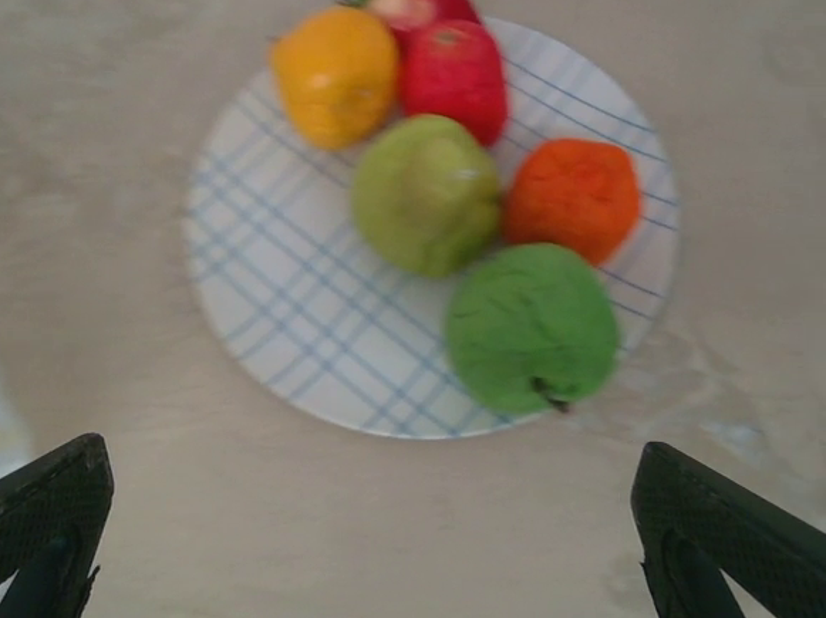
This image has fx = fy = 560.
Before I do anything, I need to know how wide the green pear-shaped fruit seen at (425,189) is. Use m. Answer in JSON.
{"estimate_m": 0.070}
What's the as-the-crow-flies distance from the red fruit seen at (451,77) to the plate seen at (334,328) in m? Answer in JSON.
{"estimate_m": 0.132}
